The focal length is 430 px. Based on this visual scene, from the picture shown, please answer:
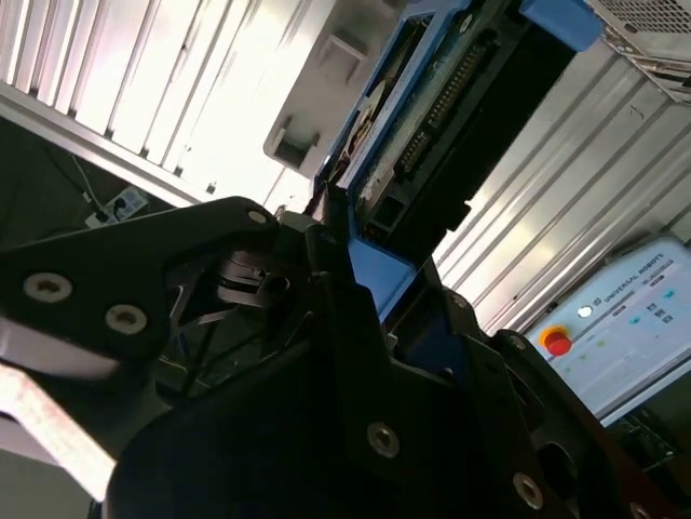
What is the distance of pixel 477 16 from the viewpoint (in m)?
0.112

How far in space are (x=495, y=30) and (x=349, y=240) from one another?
2.52 inches

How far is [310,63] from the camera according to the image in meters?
0.415

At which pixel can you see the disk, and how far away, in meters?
(475, 97), 0.109 meters

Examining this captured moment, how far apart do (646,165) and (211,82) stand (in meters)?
0.477

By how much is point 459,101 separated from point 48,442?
0.368 feet

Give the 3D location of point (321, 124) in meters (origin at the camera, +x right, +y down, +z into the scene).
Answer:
(-0.023, -0.137, 0.441)

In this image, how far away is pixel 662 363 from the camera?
57.2 centimetres

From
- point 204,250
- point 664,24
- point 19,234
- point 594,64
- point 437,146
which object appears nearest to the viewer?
point 204,250

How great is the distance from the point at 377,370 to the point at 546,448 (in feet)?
0.173

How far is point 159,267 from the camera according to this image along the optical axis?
0.259 ft

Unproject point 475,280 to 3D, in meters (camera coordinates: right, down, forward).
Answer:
(0.168, 0.029, 0.546)

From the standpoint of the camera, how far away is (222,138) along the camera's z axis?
461 mm

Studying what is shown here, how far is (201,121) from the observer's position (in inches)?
17.80

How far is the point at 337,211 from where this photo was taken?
135 mm

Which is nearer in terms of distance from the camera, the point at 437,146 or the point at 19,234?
the point at 437,146

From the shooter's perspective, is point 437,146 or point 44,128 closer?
point 437,146

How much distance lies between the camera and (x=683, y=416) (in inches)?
70.87
